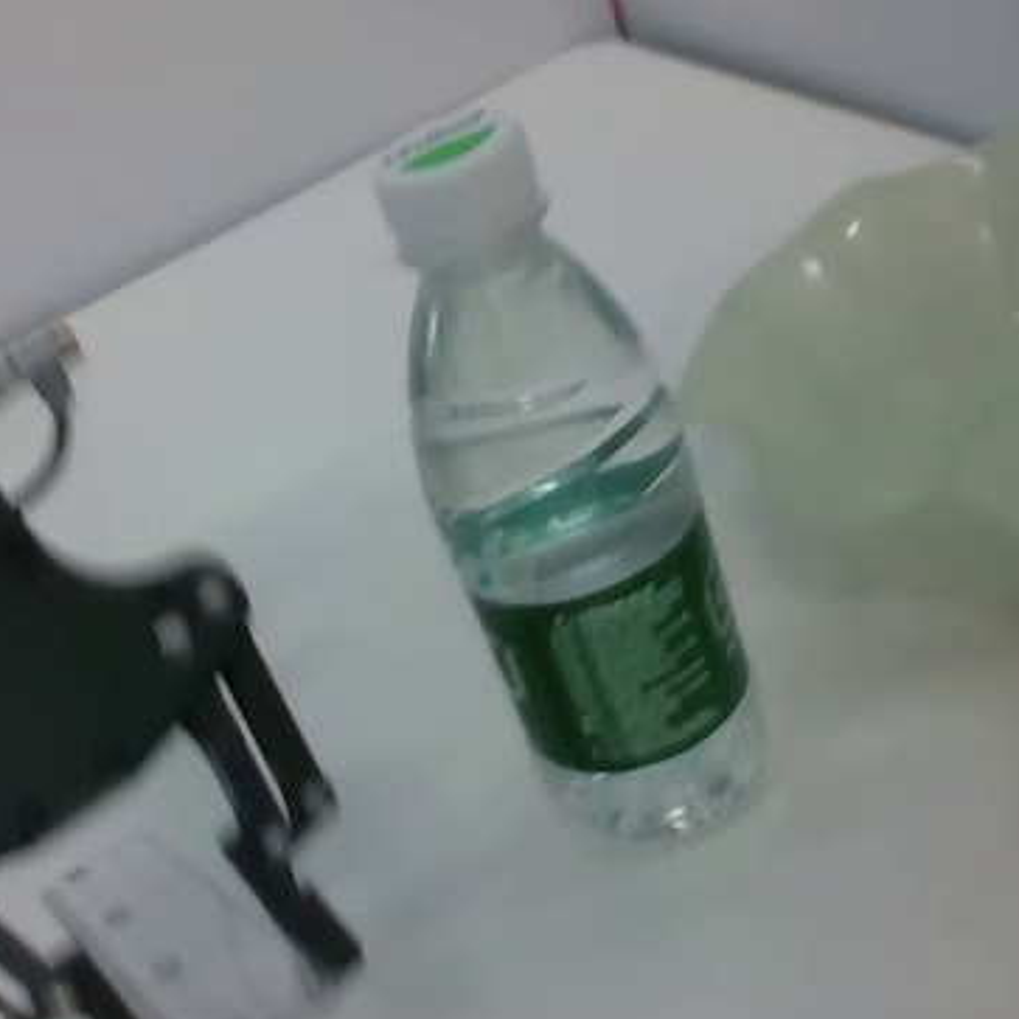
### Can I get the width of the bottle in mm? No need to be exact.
about 58 millimeters

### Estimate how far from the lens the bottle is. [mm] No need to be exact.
about 372 millimeters

